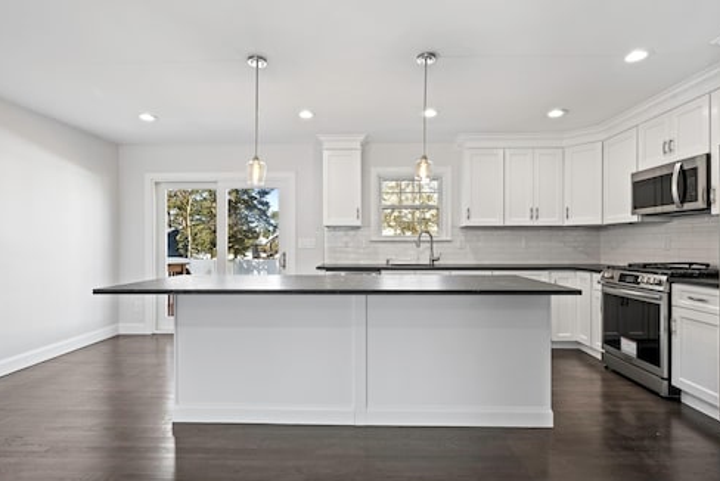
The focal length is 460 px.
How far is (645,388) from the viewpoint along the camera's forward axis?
3.67 metres

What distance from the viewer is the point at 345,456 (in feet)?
8.25

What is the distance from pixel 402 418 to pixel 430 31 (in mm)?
2397

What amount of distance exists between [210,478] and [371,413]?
1069mm

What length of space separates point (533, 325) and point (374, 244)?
9.82 ft

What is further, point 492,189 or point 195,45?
point 492,189

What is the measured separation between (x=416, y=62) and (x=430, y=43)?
30cm

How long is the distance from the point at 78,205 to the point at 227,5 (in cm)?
372

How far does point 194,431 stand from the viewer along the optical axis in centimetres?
286

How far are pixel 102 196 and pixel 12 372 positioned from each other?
2247mm

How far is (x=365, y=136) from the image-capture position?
5389 millimetres

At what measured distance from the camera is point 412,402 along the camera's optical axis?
2980 mm

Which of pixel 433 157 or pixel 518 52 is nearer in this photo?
pixel 518 52

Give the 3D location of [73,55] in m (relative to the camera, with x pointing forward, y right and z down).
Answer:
(3.16, -1.94, -1.25)

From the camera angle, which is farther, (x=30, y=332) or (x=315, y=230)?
(x=315, y=230)

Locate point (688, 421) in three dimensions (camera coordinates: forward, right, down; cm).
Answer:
(301, 215, 118)

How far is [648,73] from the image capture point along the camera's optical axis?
3.44 metres

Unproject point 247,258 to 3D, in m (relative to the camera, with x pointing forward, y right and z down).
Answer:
(5.89, -1.43, 0.24)

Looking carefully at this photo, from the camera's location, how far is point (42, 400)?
11.2 ft

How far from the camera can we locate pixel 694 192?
359 centimetres

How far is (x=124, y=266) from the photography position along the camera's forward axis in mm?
5955

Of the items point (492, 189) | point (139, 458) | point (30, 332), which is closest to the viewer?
point (139, 458)

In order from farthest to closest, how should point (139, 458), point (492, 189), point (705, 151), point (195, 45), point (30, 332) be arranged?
1. point (492, 189)
2. point (30, 332)
3. point (705, 151)
4. point (195, 45)
5. point (139, 458)
